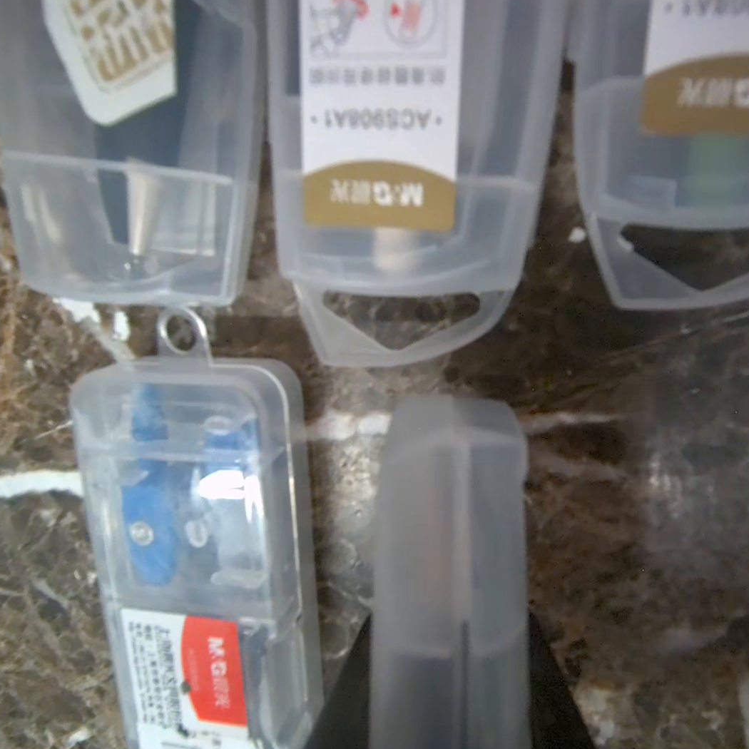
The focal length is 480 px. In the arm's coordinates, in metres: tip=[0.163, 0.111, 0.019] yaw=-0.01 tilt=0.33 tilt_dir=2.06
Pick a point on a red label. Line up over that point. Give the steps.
Red label: at (215, 671)
Spot straight below the gripper: (456, 590)
Error right in the image: about -0.048 m
Error up in the image: about -0.010 m
Image right, in the arm's axes = (cos(yaw), sin(yaw)) = (cos(-0.01), sin(-0.01)) = (1.000, -0.010)
Image up, in the arm's axes = (-sin(yaw), cos(yaw)) = (0.010, 1.000)
Move = error right * image right + error up * image up = -0.048 * (1.000, -0.010) + (-0.010) * (0.010, 1.000) = (-0.048, -0.010) m
New position = tip + move = (0.163, 0.111) + (-0.048, -0.010) = (0.115, 0.101) m
Length of the move = sqrt((-0.048)^2 + (-0.010)^2) = 0.049 m
Lined up before moving (within 0.02 m)? 0.049 >= 0.02, so no
